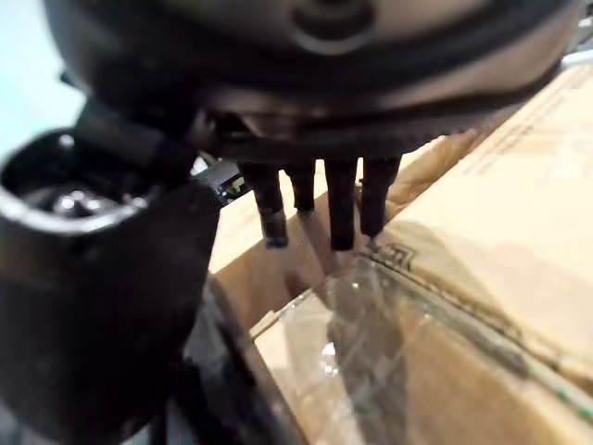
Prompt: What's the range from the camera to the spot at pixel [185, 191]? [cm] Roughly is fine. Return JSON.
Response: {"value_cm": 6}

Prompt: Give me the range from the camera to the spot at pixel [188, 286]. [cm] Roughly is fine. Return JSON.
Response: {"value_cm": 7}

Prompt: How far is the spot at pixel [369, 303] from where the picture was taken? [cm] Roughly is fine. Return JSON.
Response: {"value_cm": 11}

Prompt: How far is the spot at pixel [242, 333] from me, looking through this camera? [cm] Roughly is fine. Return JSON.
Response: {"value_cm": 11}

